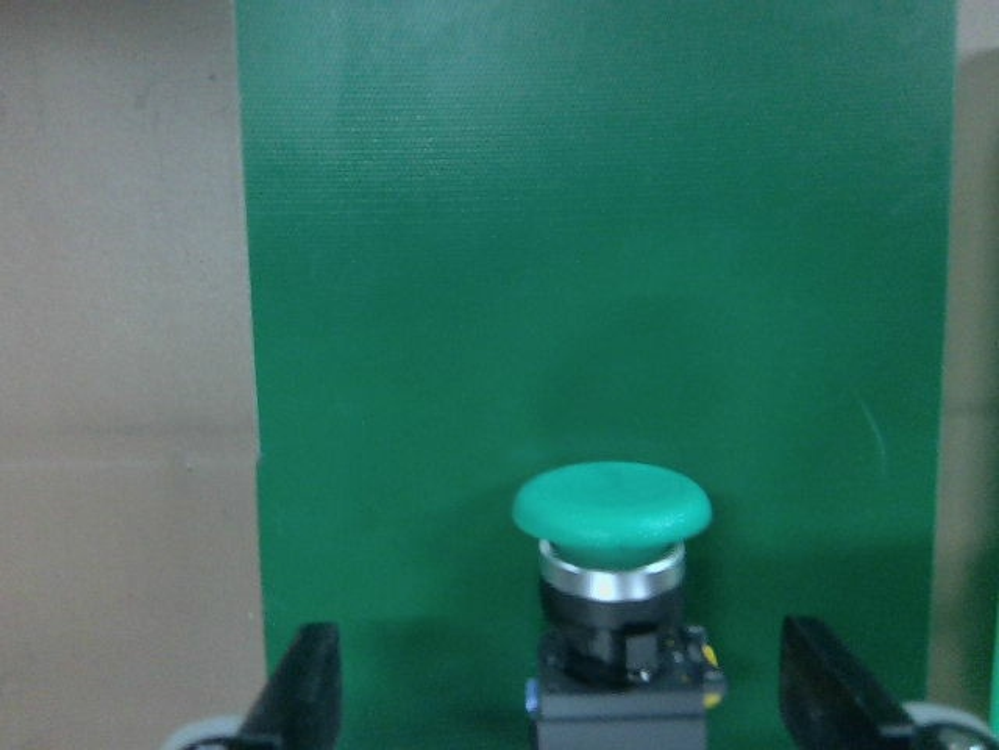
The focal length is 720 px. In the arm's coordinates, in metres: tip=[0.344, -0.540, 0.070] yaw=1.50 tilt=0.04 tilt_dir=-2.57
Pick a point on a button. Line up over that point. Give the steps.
Button: pixel (612, 532)
Where the gripper would land: (557, 641)
Error right in the picture ≈ 0.010 m
Error up in the picture ≈ 0.029 m
Picture right, in the arm's axes = (cos(yaw), sin(yaw)) = (cos(1.50), sin(1.50)) = (0.071, 0.997)
Picture up, in the arm's axes = (-sin(yaw), cos(yaw)) = (-0.997, 0.071)
Move = error right × picture right + error up × picture up = 0.010 × (0.071, 0.997) + 0.029 × (-0.997, 0.071) = (-0.028, 0.012) m
Target = tip + move = (0.344, -0.540) + (-0.028, 0.012) = (0.316, -0.528) m
Distance to move = √((-0.028)² + 0.012²) = 0.030 m
Lined up to begin with (within 0.02 m)? 0.030 ≥ 0.02, so no
